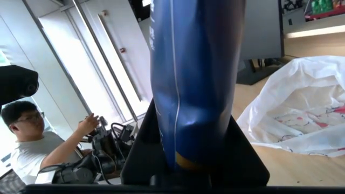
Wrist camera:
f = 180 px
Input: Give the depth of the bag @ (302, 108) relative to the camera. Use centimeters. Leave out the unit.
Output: 50.2
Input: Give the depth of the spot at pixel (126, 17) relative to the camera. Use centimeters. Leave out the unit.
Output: 320.9
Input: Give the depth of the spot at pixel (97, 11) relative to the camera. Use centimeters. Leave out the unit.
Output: 307.2
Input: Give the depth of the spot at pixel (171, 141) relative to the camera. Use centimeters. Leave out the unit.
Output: 6.3
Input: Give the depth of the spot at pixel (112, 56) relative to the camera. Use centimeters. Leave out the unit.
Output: 326.2
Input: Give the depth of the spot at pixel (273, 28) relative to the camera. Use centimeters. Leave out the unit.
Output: 68.1
